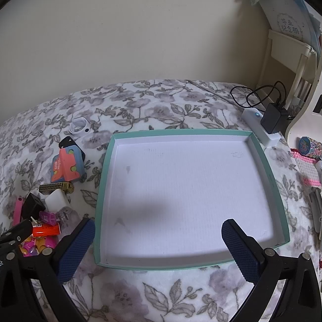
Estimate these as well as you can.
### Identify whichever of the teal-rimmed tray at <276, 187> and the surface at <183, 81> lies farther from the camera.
The surface at <183, 81> is the farther one.

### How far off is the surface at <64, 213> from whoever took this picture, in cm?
I'd estimate 21.3 cm.

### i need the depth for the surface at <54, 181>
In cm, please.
I'd estimate 24.4 cm.

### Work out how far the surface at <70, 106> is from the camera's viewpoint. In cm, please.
Estimated at 43.9 cm.

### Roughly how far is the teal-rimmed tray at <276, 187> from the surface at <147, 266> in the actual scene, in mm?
My estimate is 247 mm.

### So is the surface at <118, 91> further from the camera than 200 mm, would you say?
Yes

